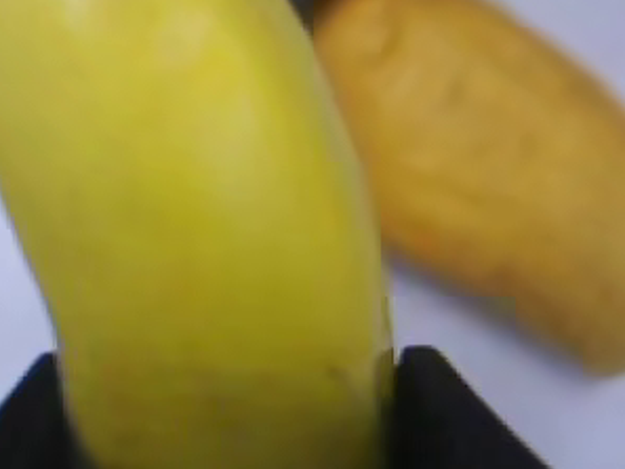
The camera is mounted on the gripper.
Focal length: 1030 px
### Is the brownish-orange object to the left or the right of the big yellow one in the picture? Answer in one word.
Right

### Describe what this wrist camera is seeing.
A large yellow object that looks like a banana fills the left and middle of the view, with a brownish-orange, potato-like object to its right. Both are in front of a plain pale surface, and dark gripper fingers show at the bottom. The picture is quite blurry.

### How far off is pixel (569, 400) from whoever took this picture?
303 mm

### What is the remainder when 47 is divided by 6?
The remainder is 5.

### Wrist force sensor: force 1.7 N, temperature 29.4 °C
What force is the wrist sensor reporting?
The wrist sensor reports a force of 1.7 N.

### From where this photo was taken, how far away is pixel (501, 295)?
285 mm

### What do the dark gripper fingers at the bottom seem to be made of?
Possibly black plastic or rubber

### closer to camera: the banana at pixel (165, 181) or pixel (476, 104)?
the banana at pixel (165, 181)

